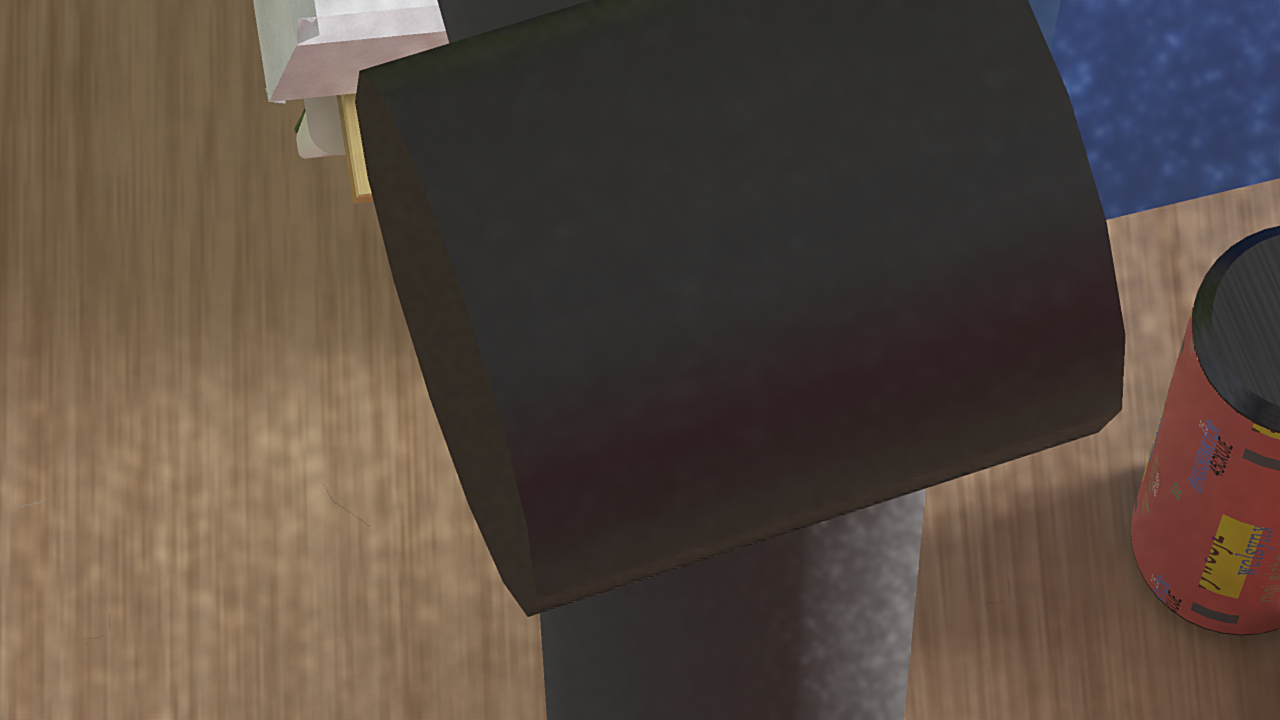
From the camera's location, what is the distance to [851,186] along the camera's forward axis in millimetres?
626

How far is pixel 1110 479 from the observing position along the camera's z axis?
1202 millimetres

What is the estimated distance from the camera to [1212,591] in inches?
45.65

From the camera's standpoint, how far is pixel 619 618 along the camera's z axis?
70.9 centimetres

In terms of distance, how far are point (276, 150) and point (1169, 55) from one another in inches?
9.40

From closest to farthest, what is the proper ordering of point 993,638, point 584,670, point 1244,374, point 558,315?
point 558,315, point 584,670, point 1244,374, point 993,638

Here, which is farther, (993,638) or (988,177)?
(993,638)

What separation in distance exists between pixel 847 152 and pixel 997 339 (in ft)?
0.108

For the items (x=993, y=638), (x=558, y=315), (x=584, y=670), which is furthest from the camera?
(x=993, y=638)

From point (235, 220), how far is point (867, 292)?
24.29 inches

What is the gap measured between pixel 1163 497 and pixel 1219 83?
10.7cm

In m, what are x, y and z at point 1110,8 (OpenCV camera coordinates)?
(0.111, -0.083, 1.119)

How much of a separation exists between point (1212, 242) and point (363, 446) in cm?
22.5

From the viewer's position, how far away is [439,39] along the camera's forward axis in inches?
39.23

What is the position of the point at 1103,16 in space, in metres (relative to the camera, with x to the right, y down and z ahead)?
(0.109, -0.081, 1.122)

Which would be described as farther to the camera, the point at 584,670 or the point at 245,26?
the point at 245,26

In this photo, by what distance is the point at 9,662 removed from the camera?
46.37 inches

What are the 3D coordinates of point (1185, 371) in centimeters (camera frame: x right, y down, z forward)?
(12.5, 0.3, 109.0)

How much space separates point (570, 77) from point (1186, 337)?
474mm

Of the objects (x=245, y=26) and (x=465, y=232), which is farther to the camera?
(x=245, y=26)

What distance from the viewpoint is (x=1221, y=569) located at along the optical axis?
1146 mm

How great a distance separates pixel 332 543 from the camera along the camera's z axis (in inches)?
46.92

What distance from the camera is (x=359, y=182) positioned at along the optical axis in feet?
3.372
